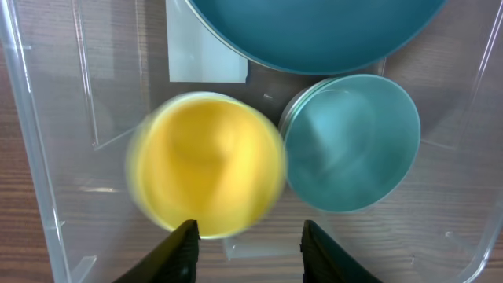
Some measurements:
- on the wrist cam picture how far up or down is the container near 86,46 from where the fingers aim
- up 50 mm
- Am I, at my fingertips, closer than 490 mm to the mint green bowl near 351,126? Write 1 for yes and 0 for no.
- 1
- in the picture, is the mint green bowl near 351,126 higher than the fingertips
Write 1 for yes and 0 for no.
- 1
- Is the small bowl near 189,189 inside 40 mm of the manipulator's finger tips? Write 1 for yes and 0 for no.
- 0
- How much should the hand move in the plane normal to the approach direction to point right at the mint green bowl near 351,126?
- right 103 mm / down 29 mm
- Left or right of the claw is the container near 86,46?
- left
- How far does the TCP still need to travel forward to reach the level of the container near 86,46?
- approx. 161 mm
